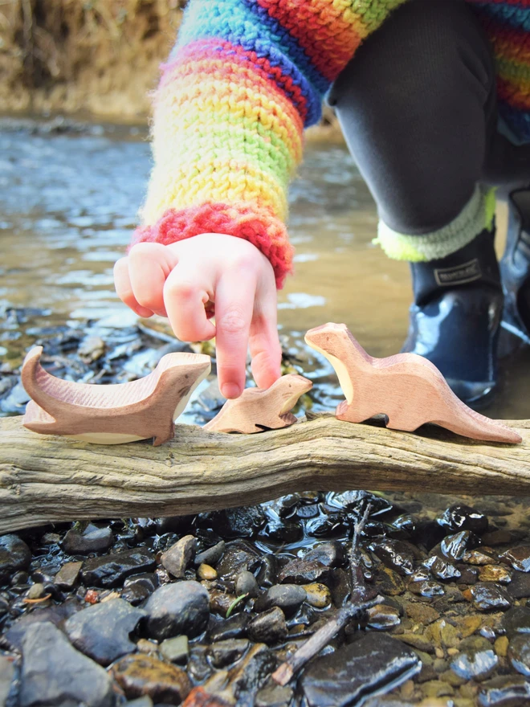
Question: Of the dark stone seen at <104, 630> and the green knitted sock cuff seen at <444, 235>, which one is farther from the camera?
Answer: My answer is the green knitted sock cuff.

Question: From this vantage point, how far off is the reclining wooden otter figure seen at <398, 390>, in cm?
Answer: About 46.9 cm from the camera.

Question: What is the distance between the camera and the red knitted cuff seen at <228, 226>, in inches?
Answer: 18.7 in.

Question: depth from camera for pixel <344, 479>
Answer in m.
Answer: I'd say 0.485 m.

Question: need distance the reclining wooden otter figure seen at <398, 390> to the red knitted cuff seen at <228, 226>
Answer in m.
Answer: About 0.124 m, straight-line.

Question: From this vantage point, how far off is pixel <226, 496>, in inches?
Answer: Approximately 18.5 in.

